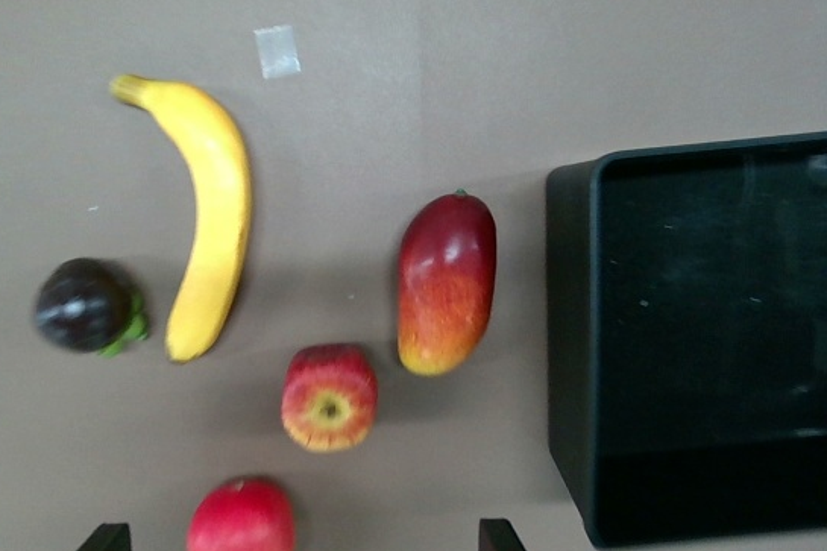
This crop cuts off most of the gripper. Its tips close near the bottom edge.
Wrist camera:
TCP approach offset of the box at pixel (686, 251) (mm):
259
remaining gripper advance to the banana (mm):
211
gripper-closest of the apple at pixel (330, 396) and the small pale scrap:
apple
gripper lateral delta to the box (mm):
right 251
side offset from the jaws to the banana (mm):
left 85
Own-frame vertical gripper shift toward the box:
up
